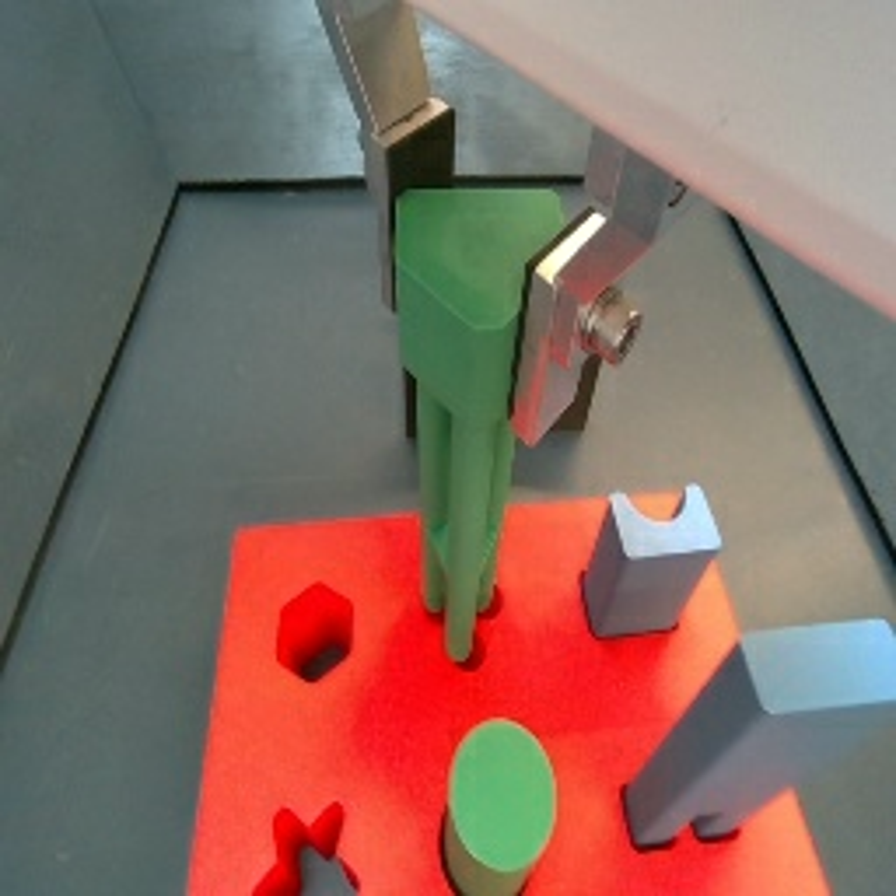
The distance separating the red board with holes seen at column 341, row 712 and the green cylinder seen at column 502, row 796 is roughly 0.09 m.
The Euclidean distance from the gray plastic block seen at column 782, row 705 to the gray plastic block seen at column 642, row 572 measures 0.08 m.
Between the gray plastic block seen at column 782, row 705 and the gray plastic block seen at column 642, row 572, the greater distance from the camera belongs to the gray plastic block seen at column 642, row 572.
